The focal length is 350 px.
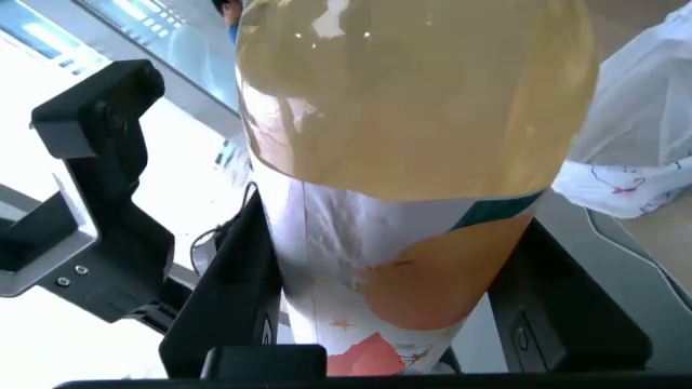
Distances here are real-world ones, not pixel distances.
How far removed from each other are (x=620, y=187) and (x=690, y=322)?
0.782 m

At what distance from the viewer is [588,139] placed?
0.633 m

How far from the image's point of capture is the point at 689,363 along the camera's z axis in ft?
2.953

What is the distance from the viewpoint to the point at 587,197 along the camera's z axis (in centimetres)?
54.9

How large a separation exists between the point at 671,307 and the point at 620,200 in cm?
77.1

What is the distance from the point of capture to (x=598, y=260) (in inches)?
47.18

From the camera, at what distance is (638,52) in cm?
57.8

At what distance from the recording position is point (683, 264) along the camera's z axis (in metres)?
0.456

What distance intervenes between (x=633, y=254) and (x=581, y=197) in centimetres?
81.5

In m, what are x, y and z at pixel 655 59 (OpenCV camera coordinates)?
(0.511, -0.214, 0.576)

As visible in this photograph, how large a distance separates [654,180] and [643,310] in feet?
2.655

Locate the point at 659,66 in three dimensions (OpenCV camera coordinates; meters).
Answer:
(0.521, -0.205, 0.581)

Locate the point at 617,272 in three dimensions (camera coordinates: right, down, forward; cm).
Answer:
(88.6, 26.9, 113.2)

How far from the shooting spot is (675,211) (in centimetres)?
49.4

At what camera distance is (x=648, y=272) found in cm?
106.8

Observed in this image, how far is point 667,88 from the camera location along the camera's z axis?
1.923 feet

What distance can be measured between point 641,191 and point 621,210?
0.041m
